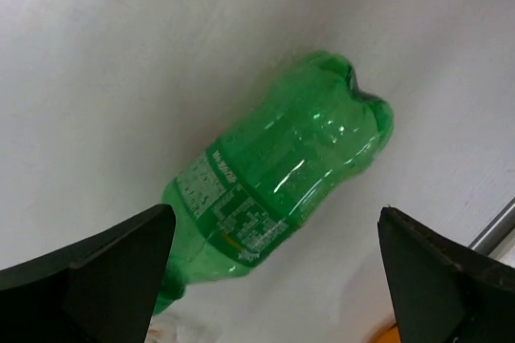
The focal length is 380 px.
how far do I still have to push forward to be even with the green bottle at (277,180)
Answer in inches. 0.8 in in the pointing direction.
